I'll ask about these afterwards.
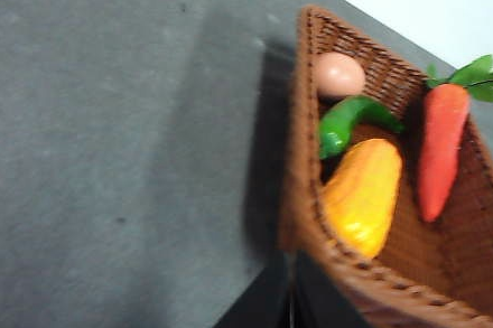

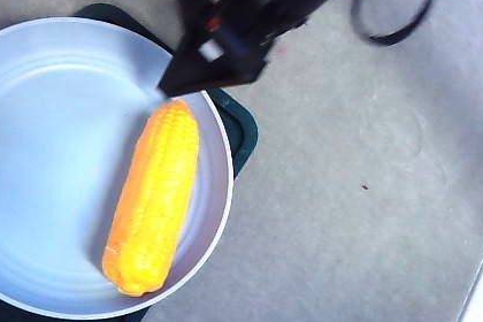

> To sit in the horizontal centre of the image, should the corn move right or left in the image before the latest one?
Left.
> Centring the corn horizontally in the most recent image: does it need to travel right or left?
Right.
